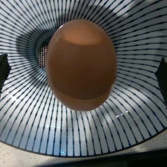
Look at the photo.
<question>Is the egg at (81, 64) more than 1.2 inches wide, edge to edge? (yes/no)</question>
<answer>yes</answer>
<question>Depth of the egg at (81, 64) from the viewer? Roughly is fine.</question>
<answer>I'd estimate 10 centimeters.</answer>
